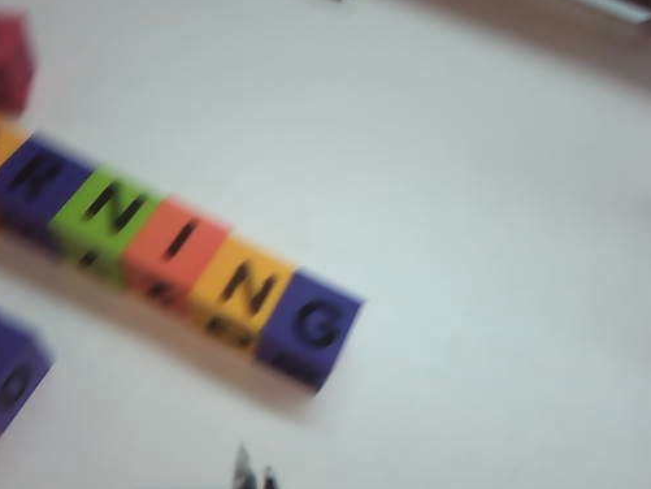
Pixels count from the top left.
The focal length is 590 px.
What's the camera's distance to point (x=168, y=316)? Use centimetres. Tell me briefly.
The camera sees point (x=168, y=316) at a depth of 41 centimetres.
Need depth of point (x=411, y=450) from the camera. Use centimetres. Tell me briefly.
Point (x=411, y=450) appears at a camera distance of 40 centimetres.
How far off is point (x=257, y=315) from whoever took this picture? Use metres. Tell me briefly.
Relative to the camera, point (x=257, y=315) sits at a depth of 0.37 metres.
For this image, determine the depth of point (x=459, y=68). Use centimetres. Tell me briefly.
Measured from the camera, point (x=459, y=68) is 59 centimetres away.
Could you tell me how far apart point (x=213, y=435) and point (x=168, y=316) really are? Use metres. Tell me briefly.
From point (x=213, y=435) to point (x=168, y=316) it is 0.09 metres.
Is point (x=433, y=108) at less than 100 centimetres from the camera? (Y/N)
Y
